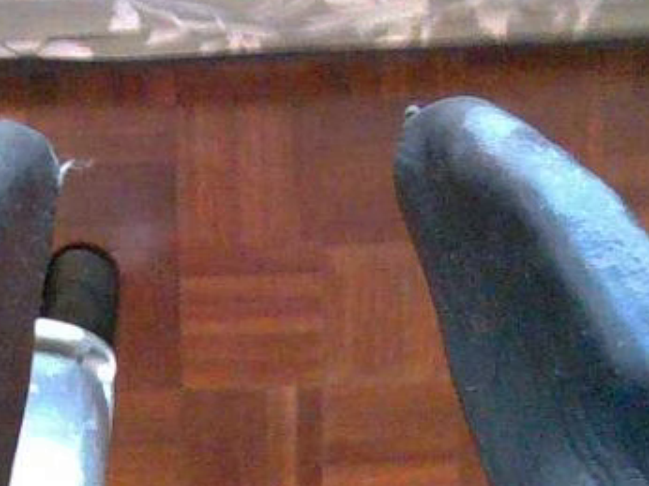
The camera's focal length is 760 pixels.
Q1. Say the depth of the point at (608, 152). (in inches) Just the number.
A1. 29.0

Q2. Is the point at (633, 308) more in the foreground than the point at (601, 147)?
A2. Yep.

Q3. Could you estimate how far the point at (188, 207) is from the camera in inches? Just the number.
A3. 26.1

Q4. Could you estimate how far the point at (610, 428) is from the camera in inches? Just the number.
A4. 2.5

